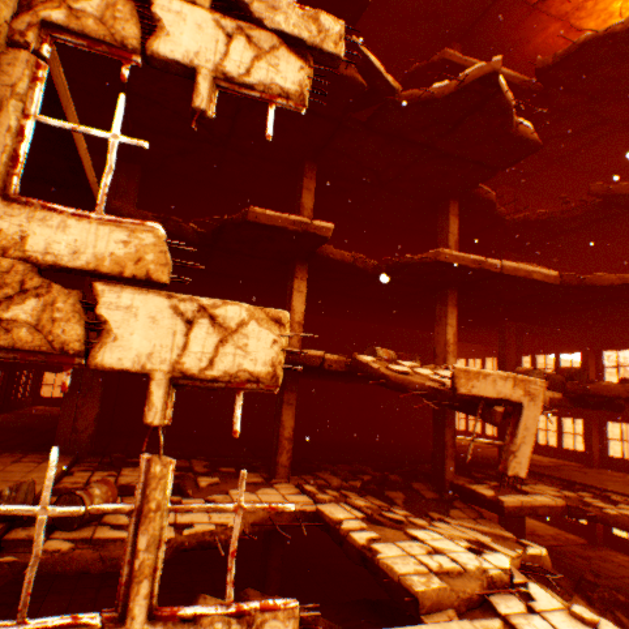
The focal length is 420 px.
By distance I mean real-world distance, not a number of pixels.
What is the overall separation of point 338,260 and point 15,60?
27.7 ft

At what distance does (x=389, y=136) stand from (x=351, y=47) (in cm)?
269

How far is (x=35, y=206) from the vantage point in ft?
10.6

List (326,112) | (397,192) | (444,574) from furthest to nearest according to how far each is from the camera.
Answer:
(397,192) → (326,112) → (444,574)

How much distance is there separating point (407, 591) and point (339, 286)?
992 centimetres

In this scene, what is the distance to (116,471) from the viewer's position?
33.5 feet

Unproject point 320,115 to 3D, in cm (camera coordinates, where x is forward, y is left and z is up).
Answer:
(1000, -14, 482)

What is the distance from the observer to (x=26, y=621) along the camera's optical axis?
2.90 metres

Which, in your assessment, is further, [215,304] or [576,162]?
[576,162]

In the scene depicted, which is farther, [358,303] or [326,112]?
[358,303]

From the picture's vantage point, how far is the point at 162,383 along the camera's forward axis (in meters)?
3.35

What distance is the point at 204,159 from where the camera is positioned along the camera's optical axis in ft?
40.8

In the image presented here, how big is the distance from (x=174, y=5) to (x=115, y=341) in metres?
3.15

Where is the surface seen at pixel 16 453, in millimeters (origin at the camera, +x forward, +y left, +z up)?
(10535, 7566, -3514)

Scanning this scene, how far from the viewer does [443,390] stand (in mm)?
7898

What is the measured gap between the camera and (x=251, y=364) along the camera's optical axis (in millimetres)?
3618

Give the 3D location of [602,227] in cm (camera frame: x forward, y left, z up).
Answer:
(1489, -1017, 309)

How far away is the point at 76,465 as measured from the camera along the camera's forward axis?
10308 mm

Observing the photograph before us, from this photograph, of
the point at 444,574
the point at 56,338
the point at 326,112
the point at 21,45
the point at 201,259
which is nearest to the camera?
the point at 56,338

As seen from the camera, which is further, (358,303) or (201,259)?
(358,303)

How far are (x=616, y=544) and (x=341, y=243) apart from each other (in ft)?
54.1

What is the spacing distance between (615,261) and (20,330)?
2147 cm

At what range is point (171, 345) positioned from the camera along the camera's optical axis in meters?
3.40
